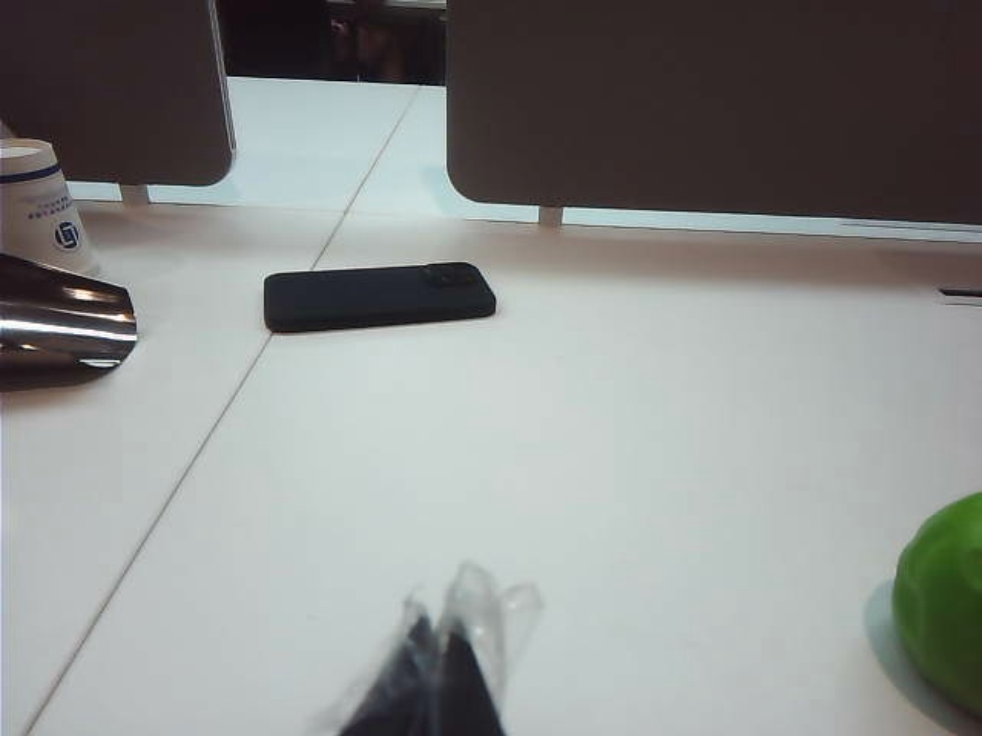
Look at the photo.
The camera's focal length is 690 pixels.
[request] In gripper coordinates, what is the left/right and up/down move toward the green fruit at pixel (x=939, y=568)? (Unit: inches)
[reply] 6.2 right; 3.8 down
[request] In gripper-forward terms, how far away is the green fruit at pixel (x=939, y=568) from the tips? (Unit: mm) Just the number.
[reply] 114
